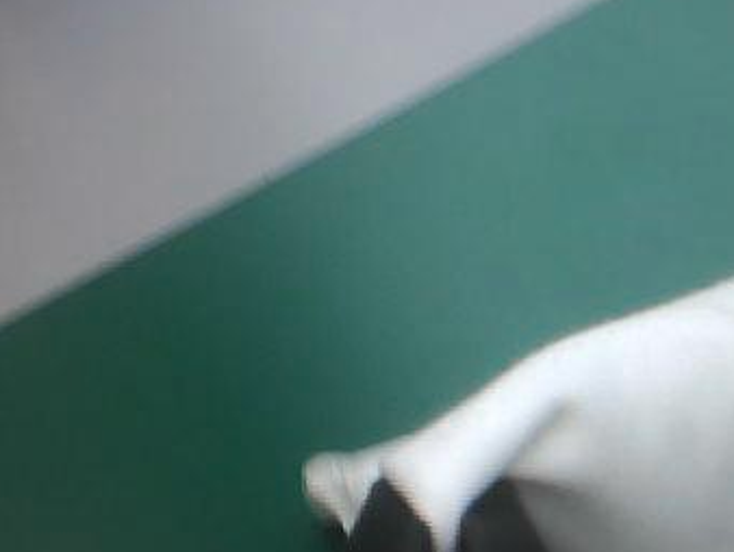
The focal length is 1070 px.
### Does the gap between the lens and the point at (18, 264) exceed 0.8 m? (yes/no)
yes

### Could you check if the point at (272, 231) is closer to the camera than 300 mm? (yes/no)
no

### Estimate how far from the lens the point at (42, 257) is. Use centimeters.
Looks like 205.3 cm.

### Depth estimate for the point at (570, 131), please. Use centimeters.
68.3 cm.

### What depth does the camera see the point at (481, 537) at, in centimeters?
Approximately 9.9 cm.

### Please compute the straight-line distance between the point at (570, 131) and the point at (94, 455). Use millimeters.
Just about 356 mm.

